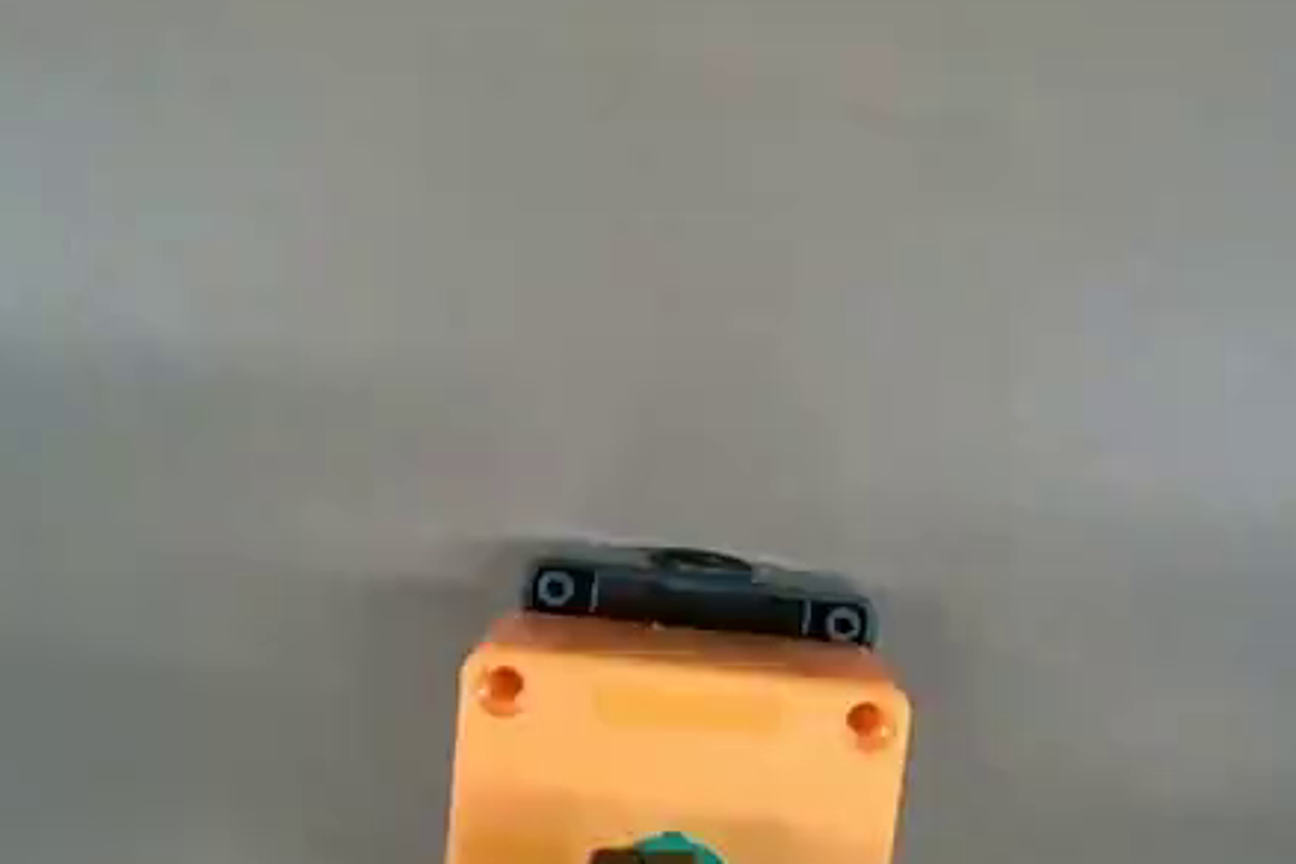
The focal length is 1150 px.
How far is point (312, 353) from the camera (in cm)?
24.6
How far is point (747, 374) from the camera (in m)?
0.250
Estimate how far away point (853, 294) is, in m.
0.250
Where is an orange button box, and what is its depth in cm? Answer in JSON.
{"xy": [560, 773], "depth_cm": 17.3}
